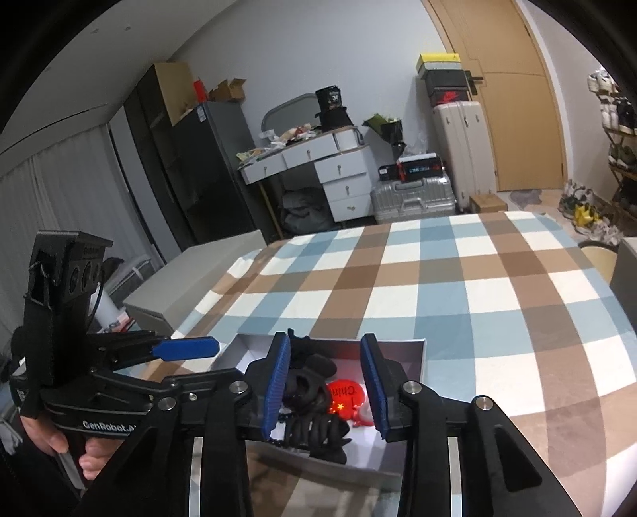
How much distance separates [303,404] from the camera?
0.169 m

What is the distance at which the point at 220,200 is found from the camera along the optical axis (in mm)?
1938

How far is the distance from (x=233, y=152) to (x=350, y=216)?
1134 mm

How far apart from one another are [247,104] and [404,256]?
7.531 feet

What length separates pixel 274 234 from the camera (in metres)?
2.163

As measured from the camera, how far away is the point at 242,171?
1.774 meters

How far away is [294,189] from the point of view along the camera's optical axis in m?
2.108

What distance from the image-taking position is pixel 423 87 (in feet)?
4.392

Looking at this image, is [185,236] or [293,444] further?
[185,236]

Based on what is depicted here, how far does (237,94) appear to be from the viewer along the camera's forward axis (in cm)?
168.8

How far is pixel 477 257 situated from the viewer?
316mm

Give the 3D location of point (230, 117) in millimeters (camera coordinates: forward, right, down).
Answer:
(1712, -832, -1401)

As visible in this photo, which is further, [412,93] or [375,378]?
[412,93]

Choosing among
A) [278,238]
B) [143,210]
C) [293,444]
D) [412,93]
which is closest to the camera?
[293,444]

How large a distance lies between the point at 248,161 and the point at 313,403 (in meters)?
1.940

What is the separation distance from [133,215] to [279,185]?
212.3cm

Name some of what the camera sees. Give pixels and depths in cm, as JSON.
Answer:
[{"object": "red badge", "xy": [346, 393], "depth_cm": 20.0}]

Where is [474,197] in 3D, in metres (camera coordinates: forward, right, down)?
(1.203, 0.880, -0.467)
